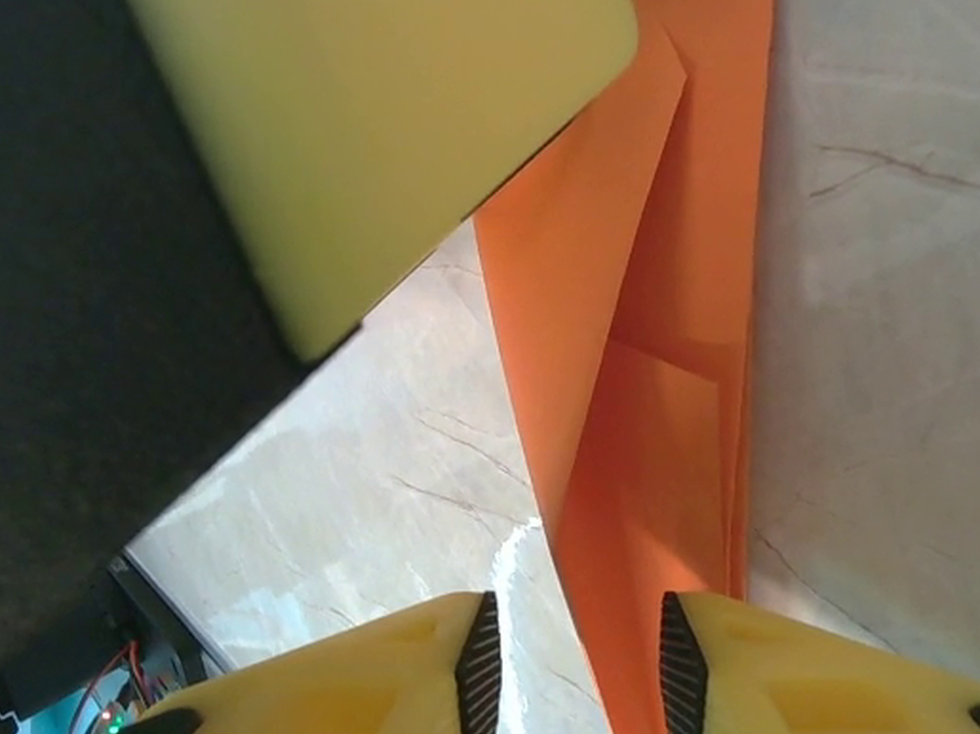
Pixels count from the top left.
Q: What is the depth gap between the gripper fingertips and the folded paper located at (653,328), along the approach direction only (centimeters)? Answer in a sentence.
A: The fingertips would come level with the folded paper located at (653,328) after a forward move of 2.1 centimeters.
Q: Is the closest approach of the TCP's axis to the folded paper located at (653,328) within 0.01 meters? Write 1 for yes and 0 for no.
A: 0
